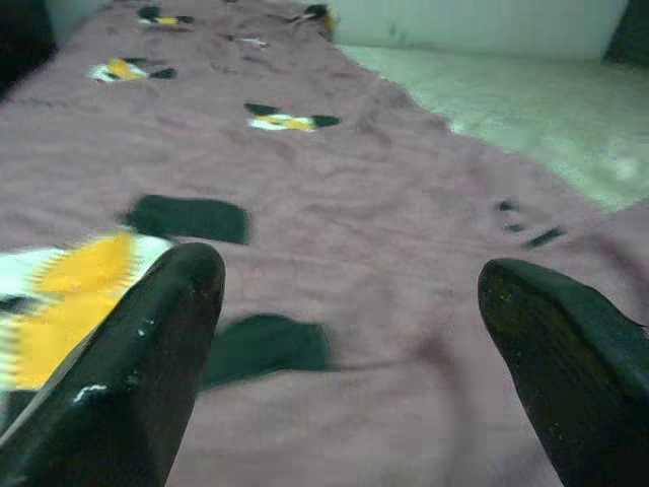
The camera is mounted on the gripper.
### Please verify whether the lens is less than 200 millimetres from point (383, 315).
no

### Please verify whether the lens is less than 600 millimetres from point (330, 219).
yes

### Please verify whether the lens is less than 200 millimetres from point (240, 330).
no

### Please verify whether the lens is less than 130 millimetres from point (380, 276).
no

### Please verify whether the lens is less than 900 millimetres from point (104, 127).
yes

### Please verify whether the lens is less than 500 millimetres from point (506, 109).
no

